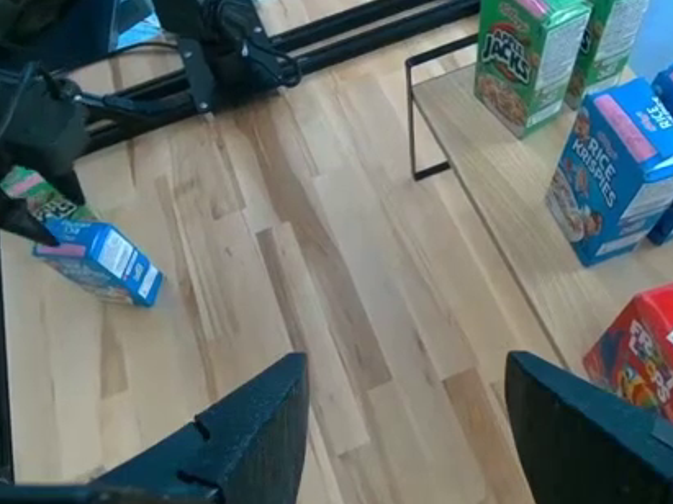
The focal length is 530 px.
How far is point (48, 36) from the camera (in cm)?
87.4
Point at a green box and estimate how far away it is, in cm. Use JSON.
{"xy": [534, 17], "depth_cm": 37.9}
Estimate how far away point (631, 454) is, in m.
0.064
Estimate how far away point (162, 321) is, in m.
0.607
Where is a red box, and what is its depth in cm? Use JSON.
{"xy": [672, 357], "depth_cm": 26.9}
